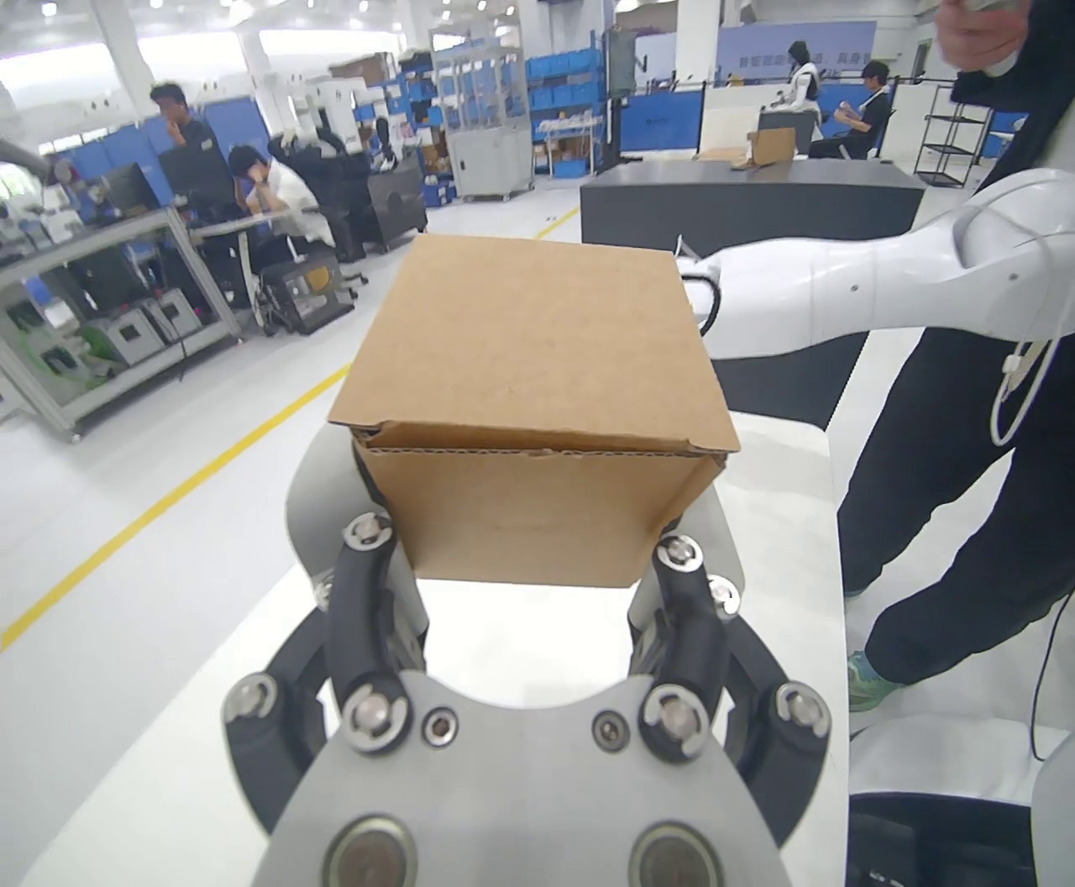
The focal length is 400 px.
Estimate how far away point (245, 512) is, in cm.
152.6
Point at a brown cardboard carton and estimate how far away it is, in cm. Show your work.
Pixel: (535, 411)
Edges: (336, 400), (731, 423)
Span in pixels = sqrt((731 - 336)^2 + (423 - 400)^2) = 396 px
True span ≈ 8.1 cm
Depth = focal length * true span / span in pixels = 400 * 8.1 / 396 = 8.2 cm
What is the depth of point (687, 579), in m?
0.086
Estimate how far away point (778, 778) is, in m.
0.060
